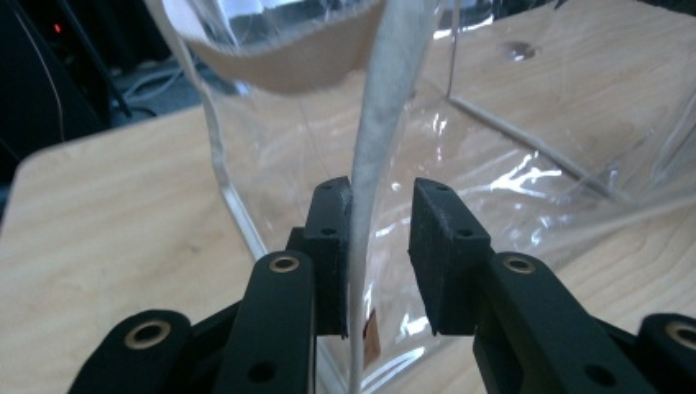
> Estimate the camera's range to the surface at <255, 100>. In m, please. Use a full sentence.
The depth of the surface at <255, 100> is 0.397 metres.
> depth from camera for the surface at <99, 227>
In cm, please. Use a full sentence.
Along the camera's viewing axis, the surface at <99, 227> is 28.5 centimetres out.
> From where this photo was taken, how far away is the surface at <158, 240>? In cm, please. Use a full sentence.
The distance from the camera to the surface at <158, 240> is 27.1 centimetres.
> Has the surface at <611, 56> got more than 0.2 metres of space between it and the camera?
Yes
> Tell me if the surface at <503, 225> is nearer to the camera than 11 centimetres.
No
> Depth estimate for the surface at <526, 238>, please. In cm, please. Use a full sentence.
From the lens, the surface at <526, 238> is about 24.4 centimetres away.
